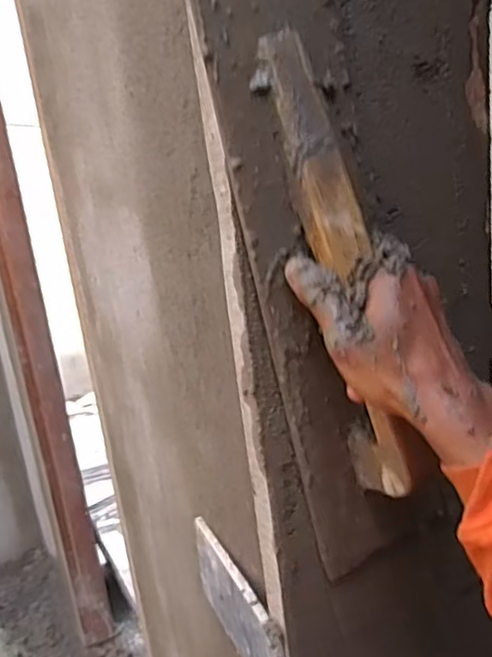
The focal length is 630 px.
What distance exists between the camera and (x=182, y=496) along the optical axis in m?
0.69

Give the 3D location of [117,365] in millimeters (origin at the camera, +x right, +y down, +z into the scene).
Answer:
(-166, 49, 820)

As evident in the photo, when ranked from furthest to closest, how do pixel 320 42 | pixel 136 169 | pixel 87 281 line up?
pixel 87 281, pixel 136 169, pixel 320 42

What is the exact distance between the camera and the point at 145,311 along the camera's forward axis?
66.3 cm

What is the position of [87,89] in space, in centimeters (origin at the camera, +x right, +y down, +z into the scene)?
(-16.0, -24.1, 64.5)

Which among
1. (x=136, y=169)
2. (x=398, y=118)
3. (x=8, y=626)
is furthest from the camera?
(x=8, y=626)

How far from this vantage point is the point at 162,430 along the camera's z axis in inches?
27.95

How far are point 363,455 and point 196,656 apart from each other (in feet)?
1.66

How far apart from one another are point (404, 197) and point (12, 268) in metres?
1.46

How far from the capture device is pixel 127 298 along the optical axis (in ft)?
2.32

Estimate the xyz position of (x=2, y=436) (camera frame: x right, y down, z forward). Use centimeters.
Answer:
(-87.7, 38.7, 226.3)

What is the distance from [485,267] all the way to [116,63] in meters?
0.36

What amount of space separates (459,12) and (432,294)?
0.21 meters

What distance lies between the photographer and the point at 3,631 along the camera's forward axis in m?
2.18

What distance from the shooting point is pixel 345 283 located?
392 millimetres

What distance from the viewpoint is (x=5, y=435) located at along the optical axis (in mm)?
2269

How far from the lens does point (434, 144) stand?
0.47 metres

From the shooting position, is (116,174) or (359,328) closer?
(359,328)

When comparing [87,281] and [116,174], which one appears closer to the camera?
[116,174]

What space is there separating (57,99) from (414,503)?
602 millimetres

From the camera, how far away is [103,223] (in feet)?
2.35

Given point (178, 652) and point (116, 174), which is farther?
point (178, 652)

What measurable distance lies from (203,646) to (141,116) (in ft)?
2.02
